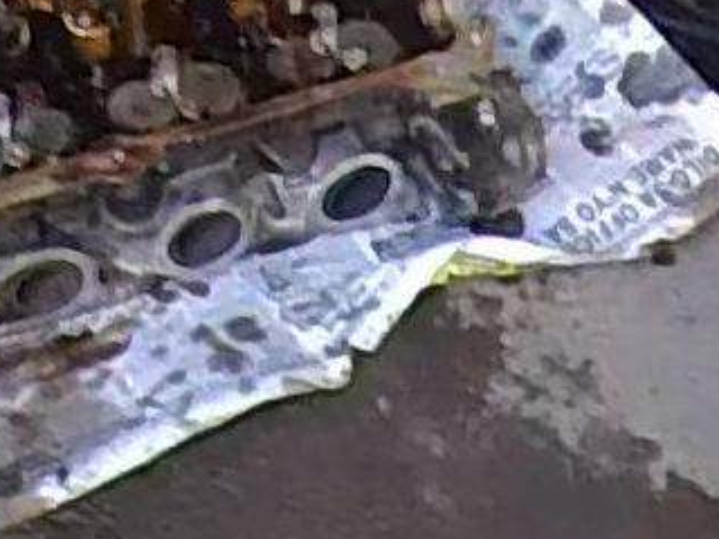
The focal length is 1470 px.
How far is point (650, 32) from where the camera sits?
0.79m

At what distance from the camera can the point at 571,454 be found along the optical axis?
0.67m

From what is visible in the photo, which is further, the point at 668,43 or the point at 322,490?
the point at 668,43

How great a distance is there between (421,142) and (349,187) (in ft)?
0.14

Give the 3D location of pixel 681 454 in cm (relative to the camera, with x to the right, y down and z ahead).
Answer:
(14.4, 8.3, 66.9)

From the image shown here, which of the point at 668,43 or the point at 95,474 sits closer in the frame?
the point at 95,474

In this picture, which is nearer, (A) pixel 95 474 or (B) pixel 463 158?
(A) pixel 95 474

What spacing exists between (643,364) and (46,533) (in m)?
0.29

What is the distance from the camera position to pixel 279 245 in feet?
2.50

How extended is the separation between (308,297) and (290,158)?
0.07 m

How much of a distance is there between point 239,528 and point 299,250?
0.588ft

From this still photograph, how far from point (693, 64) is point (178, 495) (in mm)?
358

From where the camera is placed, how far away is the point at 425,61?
2.258ft

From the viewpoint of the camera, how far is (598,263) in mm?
745

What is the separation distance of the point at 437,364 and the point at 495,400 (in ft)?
0.12

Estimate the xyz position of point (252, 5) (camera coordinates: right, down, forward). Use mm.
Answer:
(-54, -134, 745)

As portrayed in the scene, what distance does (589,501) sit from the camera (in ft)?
2.13

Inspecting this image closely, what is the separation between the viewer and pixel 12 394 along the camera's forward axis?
68.8cm

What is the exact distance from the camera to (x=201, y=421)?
0.67 m

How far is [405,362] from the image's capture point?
2.313ft

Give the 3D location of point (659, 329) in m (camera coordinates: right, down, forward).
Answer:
(0.146, 0.029, 0.727)
